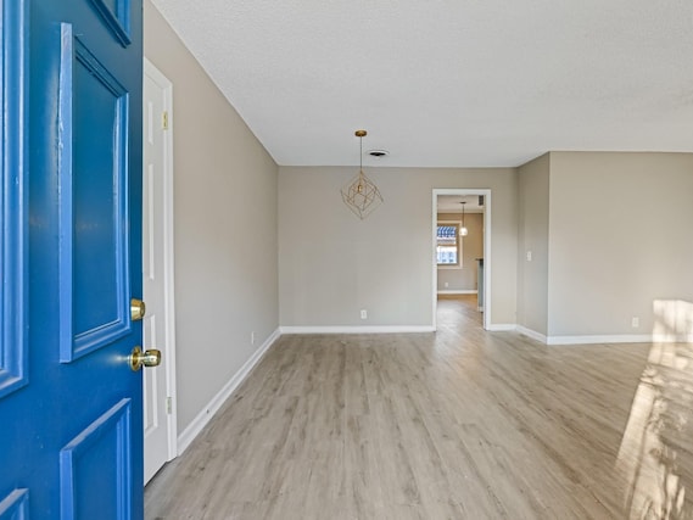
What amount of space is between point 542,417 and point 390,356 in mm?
1904

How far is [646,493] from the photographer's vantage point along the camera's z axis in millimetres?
1792

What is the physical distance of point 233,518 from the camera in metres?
1.71

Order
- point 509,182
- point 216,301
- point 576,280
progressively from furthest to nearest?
point 509,182, point 576,280, point 216,301

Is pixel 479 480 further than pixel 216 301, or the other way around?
pixel 216 301

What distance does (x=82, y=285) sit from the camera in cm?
75

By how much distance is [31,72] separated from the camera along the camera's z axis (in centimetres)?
60

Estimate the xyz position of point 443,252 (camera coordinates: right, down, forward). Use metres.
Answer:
(2.93, -0.22, 11.26)

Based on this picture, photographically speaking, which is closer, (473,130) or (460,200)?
(473,130)

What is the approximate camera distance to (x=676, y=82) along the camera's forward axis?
2778 mm

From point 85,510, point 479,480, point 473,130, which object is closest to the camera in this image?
point 85,510

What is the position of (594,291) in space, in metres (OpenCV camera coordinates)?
(3.17, 0.40, 4.71)

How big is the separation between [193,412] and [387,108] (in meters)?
2.82

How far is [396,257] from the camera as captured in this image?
18.5 feet

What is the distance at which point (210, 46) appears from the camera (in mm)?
2376

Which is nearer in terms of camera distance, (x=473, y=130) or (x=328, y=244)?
(x=473, y=130)

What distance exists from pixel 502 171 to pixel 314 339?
3713mm

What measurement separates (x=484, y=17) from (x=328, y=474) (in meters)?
2.62

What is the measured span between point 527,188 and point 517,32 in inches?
139

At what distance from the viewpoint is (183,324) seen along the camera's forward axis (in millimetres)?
2312

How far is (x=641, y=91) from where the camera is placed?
2955 mm

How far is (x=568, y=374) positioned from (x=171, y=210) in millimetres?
3723

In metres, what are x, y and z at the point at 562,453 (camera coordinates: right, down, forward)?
(1.27, 1.14, 2.18)
